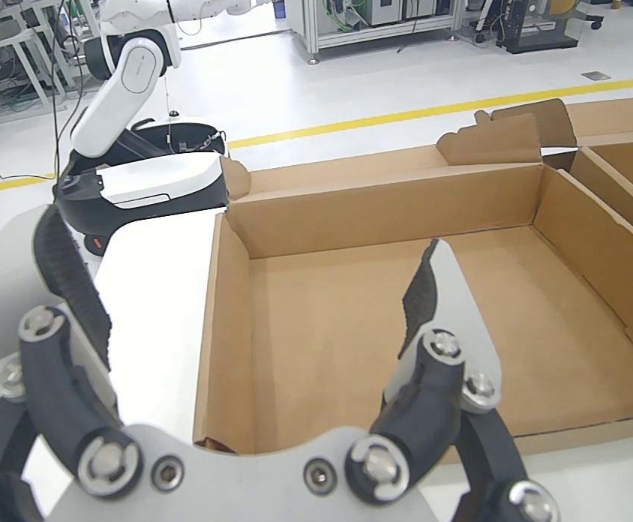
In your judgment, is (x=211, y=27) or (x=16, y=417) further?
(x=211, y=27)

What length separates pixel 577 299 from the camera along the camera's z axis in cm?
33.2

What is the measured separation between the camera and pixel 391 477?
6.2 centimetres

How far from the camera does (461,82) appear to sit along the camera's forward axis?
2.387 m

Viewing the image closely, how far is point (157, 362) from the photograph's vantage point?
31.1 cm

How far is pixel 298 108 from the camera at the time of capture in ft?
7.534

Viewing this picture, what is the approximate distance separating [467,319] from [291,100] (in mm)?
2544

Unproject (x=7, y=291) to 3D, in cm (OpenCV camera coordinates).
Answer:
(-6.9, 0.8, 6.9)

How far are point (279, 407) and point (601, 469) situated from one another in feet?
0.666

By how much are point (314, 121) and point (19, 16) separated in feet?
9.939

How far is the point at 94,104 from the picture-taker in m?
1.113

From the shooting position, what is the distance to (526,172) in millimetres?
372

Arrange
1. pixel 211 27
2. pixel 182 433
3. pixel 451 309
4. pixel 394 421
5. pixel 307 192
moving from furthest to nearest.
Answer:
pixel 211 27 → pixel 307 192 → pixel 182 433 → pixel 451 309 → pixel 394 421

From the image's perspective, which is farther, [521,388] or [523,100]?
[523,100]

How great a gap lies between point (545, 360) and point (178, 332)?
29.8 cm

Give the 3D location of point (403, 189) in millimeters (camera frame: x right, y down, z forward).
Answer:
(84, -71, 368)

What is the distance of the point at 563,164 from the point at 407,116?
1.891 meters

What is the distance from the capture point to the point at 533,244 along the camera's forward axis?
379mm

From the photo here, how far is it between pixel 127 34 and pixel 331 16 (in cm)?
220.0

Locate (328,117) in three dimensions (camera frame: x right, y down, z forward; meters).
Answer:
(0.079, -0.882, 2.182)

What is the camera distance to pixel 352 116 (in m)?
2.171

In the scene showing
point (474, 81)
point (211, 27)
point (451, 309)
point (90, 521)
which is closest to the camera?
point (90, 521)

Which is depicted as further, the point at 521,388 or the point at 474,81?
the point at 474,81
